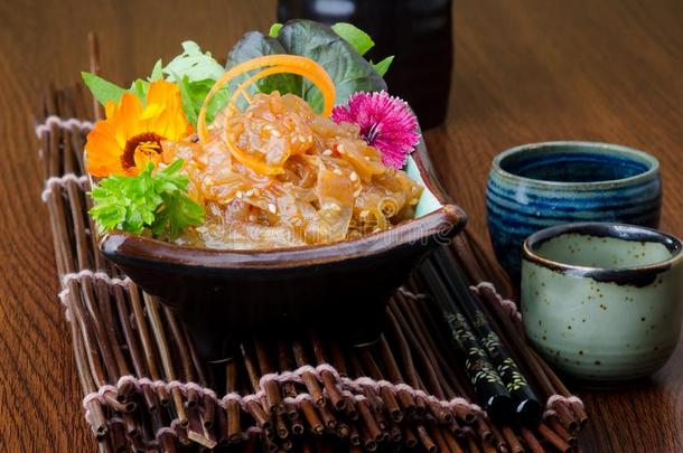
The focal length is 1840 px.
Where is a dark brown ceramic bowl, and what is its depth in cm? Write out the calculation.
Location: (289, 279)
Endpoints: (148, 292), (464, 225)
Apparent size = sqrt((464 - 148)^2 + (292 - 225)^2) = 323 px
Physical size: about 11.4 cm
Distance = focal length * physical size / apparent size = 1840 * 11.4 / 323 = 64.9 cm
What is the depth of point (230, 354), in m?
0.684
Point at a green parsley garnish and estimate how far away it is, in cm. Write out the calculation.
Location: (147, 203)
Endpoints: (94, 203), (199, 205)
Apparent size = sqrt((199 - 94)^2 + (205 - 203)^2) = 105 px
Physical size: about 3.8 cm
Distance = focal length * physical size / apparent size = 1840 * 3.8 / 105 = 66.6 cm
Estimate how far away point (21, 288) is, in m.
0.802
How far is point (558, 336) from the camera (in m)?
0.697
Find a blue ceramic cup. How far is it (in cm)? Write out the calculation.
Location: (567, 190)
Endpoints: (486, 208), (658, 172)
Apparent size = sqrt((658 - 486)^2 + (208 - 172)^2) = 176 px
Physical size: about 7.4 cm
Distance = focal length * physical size / apparent size = 1840 * 7.4 / 176 = 77.4 cm
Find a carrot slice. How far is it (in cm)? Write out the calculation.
Location: (286, 67)
Endpoints: (206, 95), (325, 71)
Apparent size = sqrt((325 - 206)^2 + (95 - 71)^2) = 121 px
Physical size: about 4.9 cm
Distance = focal length * physical size / apparent size = 1840 * 4.9 / 121 = 74.5 cm
